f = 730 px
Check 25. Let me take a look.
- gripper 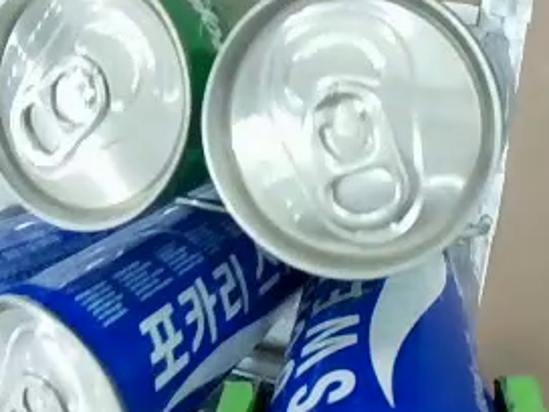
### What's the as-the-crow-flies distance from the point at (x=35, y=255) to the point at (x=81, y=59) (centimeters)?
7.6 cm.

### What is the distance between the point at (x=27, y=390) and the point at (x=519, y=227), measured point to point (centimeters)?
18.3 cm.

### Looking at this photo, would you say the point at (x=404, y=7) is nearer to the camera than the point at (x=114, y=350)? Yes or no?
Yes.

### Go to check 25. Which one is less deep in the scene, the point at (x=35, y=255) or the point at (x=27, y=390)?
The point at (x=27, y=390).

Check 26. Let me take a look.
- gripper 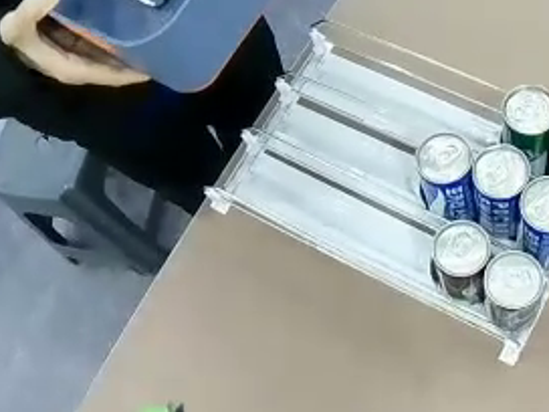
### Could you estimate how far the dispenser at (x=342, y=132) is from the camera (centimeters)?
81.8 cm.

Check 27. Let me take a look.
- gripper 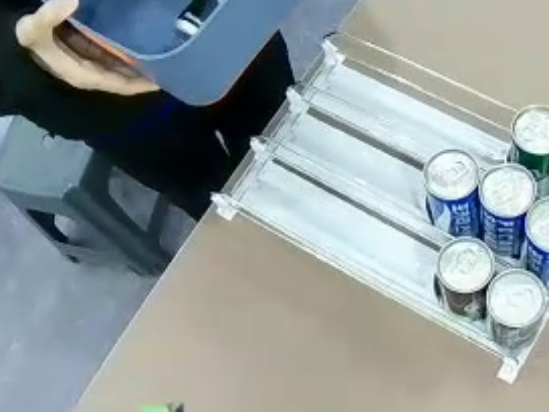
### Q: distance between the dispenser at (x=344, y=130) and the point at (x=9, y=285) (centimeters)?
142.0 cm.

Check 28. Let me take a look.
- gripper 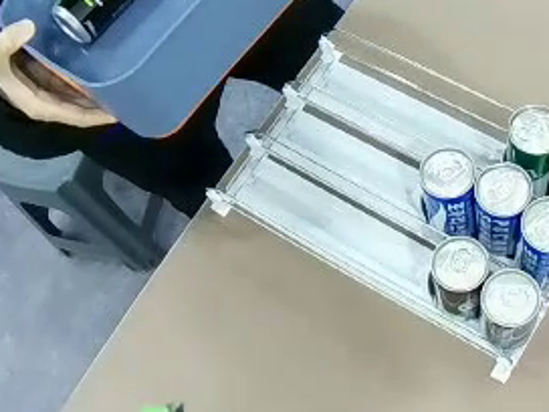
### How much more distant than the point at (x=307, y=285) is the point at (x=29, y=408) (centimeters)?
100.2 cm.

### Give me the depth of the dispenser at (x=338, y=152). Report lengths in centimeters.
81.9 cm.

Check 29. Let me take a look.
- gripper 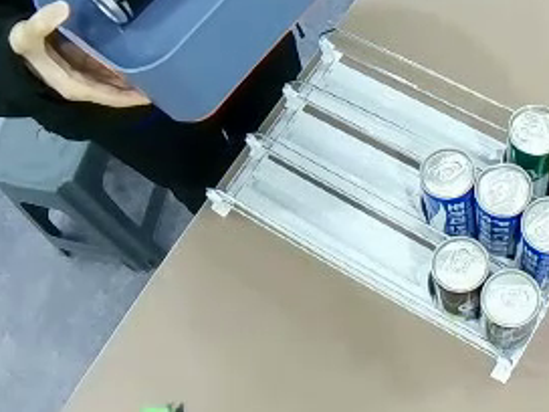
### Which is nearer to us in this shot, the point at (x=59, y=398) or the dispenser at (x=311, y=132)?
The dispenser at (x=311, y=132).

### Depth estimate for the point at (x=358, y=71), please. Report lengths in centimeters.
85.2 cm.

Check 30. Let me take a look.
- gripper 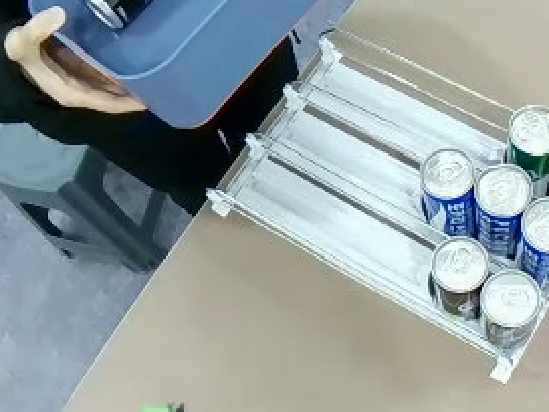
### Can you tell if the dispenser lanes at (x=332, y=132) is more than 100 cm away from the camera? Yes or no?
No.

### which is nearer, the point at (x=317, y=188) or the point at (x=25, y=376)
The point at (x=317, y=188).

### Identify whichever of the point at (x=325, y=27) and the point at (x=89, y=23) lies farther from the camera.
The point at (x=325, y=27).

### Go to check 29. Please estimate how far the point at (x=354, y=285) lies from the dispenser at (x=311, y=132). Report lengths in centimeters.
19.0 cm.

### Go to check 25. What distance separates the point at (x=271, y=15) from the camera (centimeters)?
12.4 cm.

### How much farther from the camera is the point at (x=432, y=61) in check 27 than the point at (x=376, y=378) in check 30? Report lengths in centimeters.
11.7 cm.

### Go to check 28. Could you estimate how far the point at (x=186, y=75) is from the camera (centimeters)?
60.1 cm.

